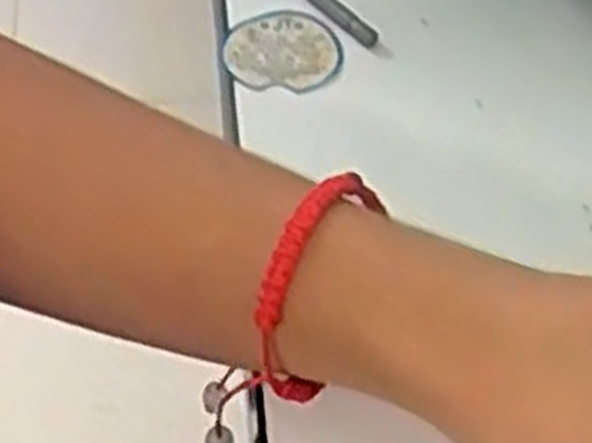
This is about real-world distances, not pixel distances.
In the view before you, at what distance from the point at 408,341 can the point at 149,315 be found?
3.04 inches

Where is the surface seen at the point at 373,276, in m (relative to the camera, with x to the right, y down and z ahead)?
(0.018, 0.013, 0.255)

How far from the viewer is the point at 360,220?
27.1 centimetres

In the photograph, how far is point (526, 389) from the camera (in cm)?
23.4

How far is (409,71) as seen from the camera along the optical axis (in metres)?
0.411

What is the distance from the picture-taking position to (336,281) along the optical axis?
0.840 ft

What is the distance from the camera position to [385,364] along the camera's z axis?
0.837 ft

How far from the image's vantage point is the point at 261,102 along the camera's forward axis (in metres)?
0.394

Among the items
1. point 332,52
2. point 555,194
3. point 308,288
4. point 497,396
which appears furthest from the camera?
point 332,52

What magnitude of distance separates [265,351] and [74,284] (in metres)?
0.060

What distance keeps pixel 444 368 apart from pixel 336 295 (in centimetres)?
3.0

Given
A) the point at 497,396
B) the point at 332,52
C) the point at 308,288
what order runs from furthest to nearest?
the point at 332,52
the point at 308,288
the point at 497,396

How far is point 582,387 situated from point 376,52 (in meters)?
0.208

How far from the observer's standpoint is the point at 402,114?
395 mm

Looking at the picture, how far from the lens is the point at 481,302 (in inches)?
9.93

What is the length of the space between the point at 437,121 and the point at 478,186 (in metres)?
0.027

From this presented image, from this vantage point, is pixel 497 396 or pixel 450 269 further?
pixel 450 269

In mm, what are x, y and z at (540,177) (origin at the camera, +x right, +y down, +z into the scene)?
(81, -15, 372)

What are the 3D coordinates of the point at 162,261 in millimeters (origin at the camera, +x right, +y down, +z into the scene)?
(-33, 10, 276)

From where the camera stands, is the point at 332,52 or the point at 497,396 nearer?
the point at 497,396

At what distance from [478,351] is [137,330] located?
0.104 meters

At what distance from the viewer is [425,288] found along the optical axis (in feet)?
0.837

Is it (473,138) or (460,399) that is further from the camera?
(473,138)
